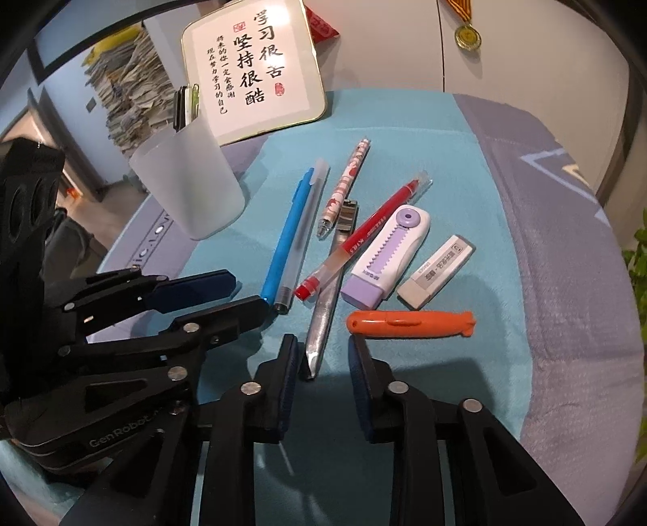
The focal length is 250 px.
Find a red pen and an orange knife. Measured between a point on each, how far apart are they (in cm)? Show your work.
Red pen: at (318, 280), depth ≈ 13.9 cm
Orange knife: at (374, 324), depth ≈ 11.9 cm
Difference across the image ≈ 3.5 cm
Depth difference = 13.9 - 11.9 = 2.0 cm
Total distance = √(difference across the image² + depth difference²) = √(3.5² + 2.0²) = 4.0 cm
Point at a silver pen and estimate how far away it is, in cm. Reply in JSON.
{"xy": [318, 181], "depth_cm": 20.7}
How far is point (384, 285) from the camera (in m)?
0.13
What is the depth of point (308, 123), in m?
0.29
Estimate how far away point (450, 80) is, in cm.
37.7
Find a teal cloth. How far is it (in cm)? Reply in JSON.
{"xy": [324, 475], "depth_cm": 9.1}
